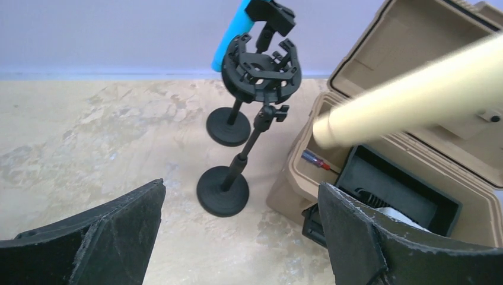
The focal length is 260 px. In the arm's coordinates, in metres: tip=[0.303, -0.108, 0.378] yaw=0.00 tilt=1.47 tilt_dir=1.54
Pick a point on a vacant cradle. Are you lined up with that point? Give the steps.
Vacant cradle: pixel (261, 71)
Going straight down, the gripper lands at: (185, 278)
Gap right in the picture ≈ 0.034 m
Gap up in the picture ≈ 0.180 m
Picture right, in the arm's axes = (cos(yaw), sin(yaw)) = (cos(0.00), sin(0.00)) = (1.000, 0.000)
Picture up, in the arm's axes = (-sin(yaw), cos(yaw)) = (0.000, 1.000)
Move = gap right × picture right + gap up × picture up = 0.034 × (1.000, 0.000) + 0.180 × (0.000, 1.000) = (0.034, 0.180) m
Target = tip + move = (0.303, -0.108) + (0.034, 0.180) = (0.337, 0.072) m
Distance to move = √(0.034² + 0.180²) = 0.183 m
Lined up (within 0.02 m)? 0.183 ≥ 0.02, so no
